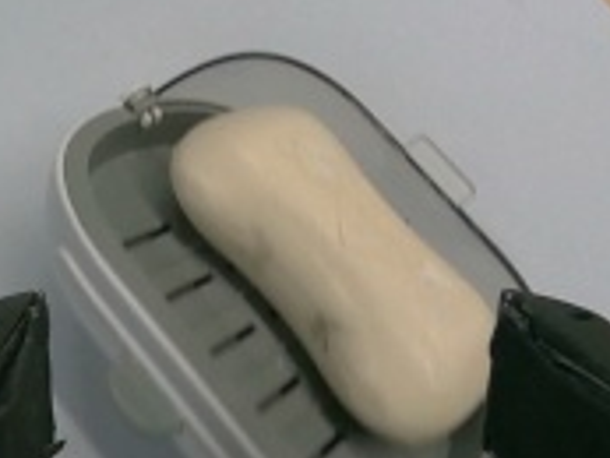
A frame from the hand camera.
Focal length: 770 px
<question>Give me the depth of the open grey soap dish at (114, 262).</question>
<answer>approx. 0.164 meters</answer>
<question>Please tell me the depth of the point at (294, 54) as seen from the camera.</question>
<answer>approx. 0.273 meters</answer>
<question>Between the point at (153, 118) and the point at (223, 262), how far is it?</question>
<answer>approx. 0.040 meters</answer>
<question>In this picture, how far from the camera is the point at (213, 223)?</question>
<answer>approx. 0.182 meters</answer>
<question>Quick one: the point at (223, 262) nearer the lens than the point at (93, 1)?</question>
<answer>yes</answer>
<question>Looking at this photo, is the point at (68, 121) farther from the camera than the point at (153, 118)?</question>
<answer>yes</answer>
